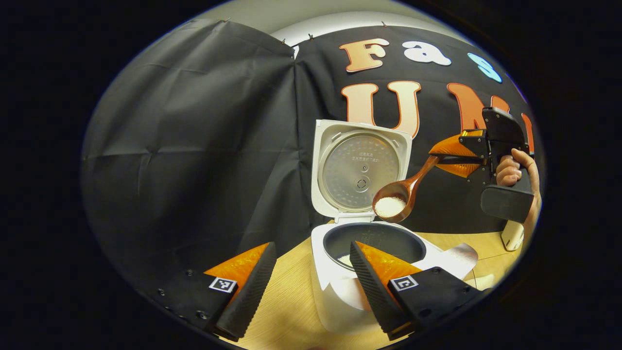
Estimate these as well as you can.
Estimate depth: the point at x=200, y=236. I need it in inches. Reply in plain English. In camera coordinates, the point at x=200, y=236 has a depth of 17.2 in.
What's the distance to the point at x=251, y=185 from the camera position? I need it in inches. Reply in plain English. As far as I can tell, the point at x=251, y=185 is 24.1 in from the camera.
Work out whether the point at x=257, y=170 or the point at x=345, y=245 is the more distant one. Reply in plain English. When the point at x=257, y=170 and the point at x=345, y=245 are compared by camera distance, the farther is the point at x=257, y=170.
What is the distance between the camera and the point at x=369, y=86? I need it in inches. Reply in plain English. The scene depth at the point at x=369, y=86 is 19.4 in.
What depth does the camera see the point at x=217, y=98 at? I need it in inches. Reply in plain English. The z-distance from the camera to the point at x=217, y=98 is 17.3 in.
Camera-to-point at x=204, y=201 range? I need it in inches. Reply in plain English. In this image, the depth of the point at x=204, y=201 is roughly 18.1 in.
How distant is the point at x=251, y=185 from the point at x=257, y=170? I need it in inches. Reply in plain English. The Euclidean distance from the point at x=257, y=170 to the point at x=251, y=185 measures 2.9 in.
